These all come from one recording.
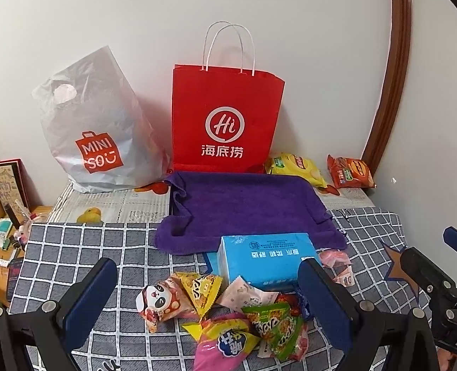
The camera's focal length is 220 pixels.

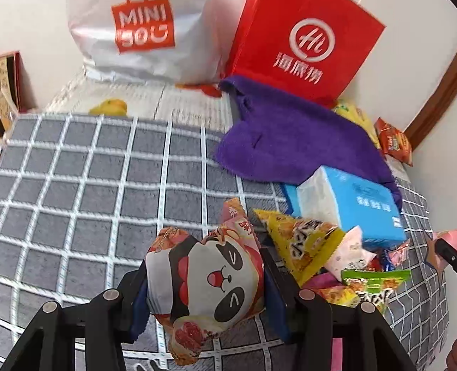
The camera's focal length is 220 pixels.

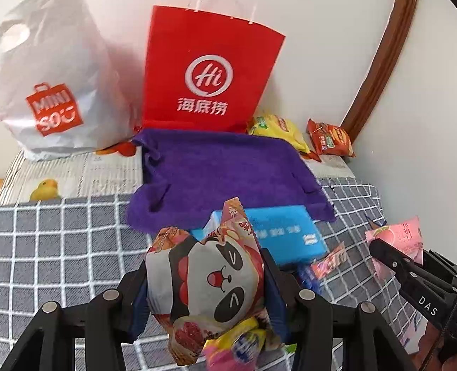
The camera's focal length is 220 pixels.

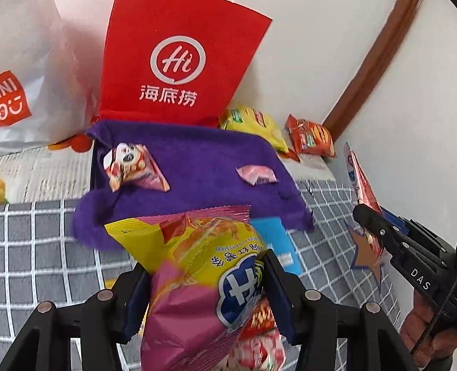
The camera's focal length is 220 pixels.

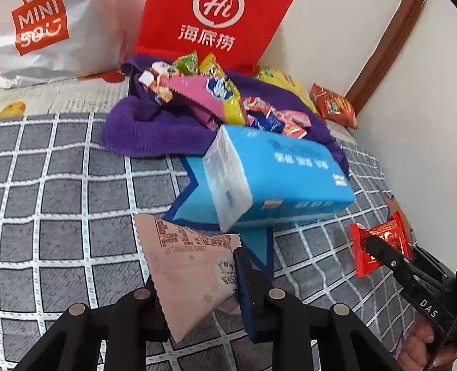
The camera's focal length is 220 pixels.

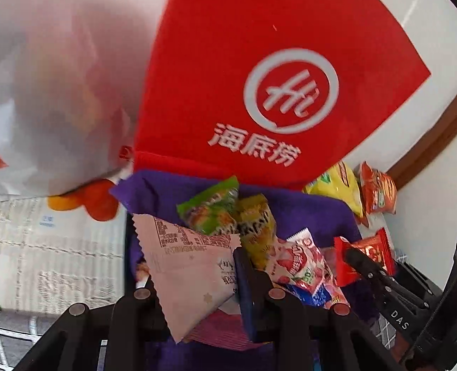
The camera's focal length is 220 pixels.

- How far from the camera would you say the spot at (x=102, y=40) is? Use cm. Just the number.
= 17
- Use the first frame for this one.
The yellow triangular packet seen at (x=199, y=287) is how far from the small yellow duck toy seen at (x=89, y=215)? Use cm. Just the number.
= 29
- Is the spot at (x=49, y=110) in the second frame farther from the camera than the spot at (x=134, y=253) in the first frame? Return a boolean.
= false
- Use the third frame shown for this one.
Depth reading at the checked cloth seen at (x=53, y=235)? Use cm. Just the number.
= 22
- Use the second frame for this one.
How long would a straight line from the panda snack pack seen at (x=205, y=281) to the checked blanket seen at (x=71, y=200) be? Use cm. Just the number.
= 17
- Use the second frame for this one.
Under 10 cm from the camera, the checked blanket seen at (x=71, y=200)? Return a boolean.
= false
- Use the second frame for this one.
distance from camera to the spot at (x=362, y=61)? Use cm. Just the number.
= 31
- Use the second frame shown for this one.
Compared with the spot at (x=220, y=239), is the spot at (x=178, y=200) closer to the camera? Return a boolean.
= false
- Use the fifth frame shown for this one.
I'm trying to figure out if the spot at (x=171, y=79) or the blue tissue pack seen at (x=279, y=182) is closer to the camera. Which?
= blue tissue pack seen at (x=279, y=182)
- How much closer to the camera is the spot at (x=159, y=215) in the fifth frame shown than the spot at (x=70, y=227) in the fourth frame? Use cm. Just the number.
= 3
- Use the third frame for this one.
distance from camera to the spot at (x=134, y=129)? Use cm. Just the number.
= 42
